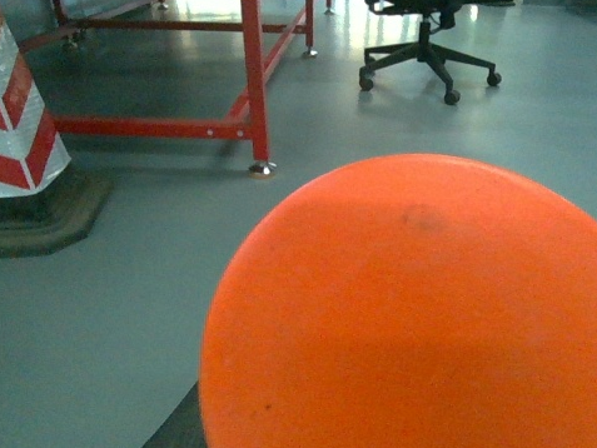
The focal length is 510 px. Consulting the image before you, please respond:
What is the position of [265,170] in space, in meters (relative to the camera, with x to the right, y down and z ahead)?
(-0.091, -0.151, 1.437)

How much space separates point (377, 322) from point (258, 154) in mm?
1367

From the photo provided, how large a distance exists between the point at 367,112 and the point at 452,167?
73.44 inches

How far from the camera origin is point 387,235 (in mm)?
69

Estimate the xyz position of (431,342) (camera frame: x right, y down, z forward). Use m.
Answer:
(0.017, 0.015, 0.063)

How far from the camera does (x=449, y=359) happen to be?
6.2 cm

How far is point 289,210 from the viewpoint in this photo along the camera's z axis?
7.4 cm

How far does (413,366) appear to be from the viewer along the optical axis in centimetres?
6.2

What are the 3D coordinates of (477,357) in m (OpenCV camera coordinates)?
(0.022, 0.017, 0.062)

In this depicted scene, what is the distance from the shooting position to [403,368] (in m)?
0.062

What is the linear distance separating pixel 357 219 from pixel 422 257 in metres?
0.010

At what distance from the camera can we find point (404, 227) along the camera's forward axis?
0.068 m

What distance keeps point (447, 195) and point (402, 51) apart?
2.208 m

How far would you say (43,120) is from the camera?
47.65 inches

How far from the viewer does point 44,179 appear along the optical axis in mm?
1184

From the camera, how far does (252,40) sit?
1232 mm
